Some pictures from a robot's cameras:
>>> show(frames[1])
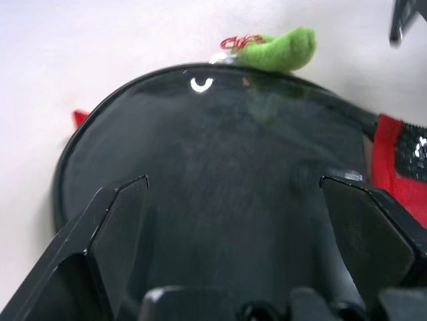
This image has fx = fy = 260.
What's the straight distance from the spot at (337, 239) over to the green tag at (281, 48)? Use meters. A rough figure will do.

0.14

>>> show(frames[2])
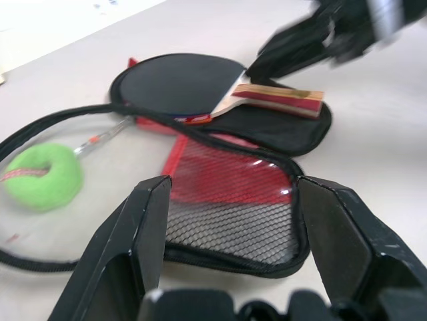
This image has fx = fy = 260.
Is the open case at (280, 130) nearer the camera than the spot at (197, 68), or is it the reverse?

open case at (280, 130)

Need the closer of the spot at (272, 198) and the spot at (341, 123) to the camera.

spot at (272, 198)

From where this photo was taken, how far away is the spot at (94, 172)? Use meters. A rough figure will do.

0.22

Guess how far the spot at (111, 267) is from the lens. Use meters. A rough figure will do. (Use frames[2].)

0.06

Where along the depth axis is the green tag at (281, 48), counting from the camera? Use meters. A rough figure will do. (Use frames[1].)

0.18

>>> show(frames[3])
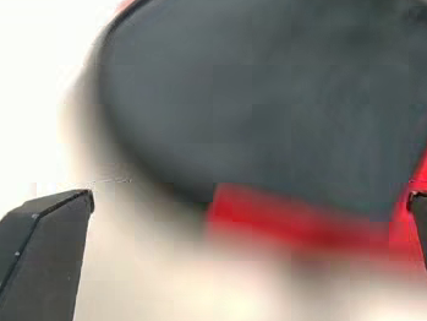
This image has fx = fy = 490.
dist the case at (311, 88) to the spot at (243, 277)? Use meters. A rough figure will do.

0.09

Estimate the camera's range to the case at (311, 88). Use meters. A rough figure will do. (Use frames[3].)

0.19

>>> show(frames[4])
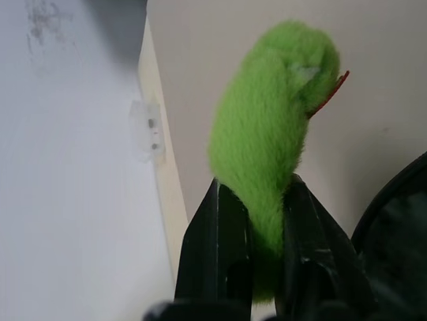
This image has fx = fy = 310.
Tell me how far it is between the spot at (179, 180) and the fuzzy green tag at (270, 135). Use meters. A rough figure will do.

0.40

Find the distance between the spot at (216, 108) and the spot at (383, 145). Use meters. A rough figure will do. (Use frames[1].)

0.10

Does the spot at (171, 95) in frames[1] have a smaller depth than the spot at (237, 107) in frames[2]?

yes

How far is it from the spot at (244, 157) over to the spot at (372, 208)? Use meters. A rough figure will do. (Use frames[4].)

0.07

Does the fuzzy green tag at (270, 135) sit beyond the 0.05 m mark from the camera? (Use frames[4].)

yes

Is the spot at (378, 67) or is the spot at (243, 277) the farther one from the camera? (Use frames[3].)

spot at (378, 67)

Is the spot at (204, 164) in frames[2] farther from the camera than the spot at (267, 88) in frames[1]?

yes

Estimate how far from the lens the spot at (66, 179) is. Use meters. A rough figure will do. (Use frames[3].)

0.16

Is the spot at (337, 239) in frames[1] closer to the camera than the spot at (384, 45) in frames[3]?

yes

